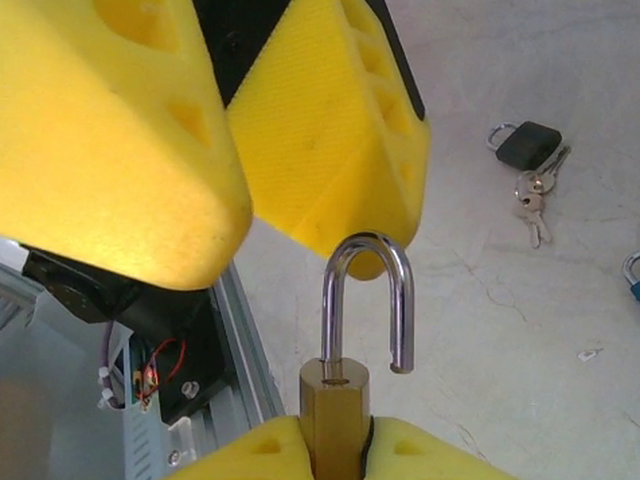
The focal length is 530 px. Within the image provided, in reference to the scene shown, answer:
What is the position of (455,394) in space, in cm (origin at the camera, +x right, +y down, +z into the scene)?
(7.2, 8.3, 27.9)

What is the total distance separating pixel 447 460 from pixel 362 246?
0.118ft

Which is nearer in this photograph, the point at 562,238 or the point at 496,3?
the point at 562,238

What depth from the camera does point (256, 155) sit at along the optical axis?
0.117 m

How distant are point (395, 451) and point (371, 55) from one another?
7.6 centimetres

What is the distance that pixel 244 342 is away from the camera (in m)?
0.409

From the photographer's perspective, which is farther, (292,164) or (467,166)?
(467,166)

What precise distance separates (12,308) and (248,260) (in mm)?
475

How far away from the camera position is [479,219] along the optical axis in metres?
0.340

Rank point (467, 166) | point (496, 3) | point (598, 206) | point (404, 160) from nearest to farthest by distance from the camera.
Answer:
point (404, 160) < point (598, 206) < point (467, 166) < point (496, 3)

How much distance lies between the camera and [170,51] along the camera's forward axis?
0.064 m

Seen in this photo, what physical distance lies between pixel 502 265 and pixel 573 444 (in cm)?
11.0

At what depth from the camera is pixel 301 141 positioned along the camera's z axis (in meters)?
0.108

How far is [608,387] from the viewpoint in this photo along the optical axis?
235 mm

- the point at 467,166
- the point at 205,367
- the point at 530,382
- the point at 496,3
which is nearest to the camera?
the point at 530,382

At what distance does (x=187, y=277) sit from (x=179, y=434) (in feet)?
1.200

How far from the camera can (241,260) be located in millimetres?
480

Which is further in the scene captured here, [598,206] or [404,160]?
[598,206]

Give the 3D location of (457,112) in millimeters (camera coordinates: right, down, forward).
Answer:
(109, -101, 418)

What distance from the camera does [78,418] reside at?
1.613 feet

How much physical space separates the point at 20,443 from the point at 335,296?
57.0cm

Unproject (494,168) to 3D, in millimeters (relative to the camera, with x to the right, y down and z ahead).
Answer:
(119, -48, 359)

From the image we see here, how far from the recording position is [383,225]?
0.098m
